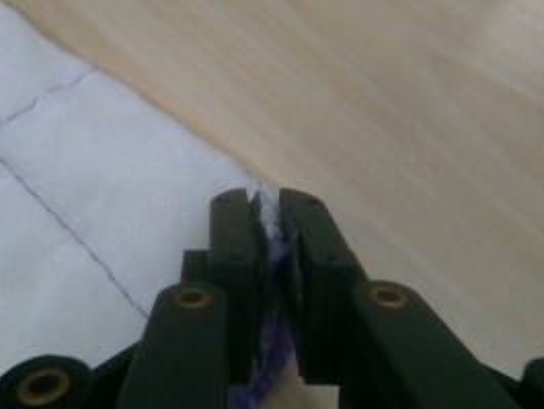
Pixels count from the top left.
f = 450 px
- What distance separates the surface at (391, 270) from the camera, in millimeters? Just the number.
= 118
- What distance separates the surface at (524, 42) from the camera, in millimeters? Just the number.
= 148
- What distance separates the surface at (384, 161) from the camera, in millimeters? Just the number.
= 130
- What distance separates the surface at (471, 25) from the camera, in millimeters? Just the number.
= 150
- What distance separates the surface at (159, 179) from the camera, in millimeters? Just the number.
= 124
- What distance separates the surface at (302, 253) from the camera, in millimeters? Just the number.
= 81
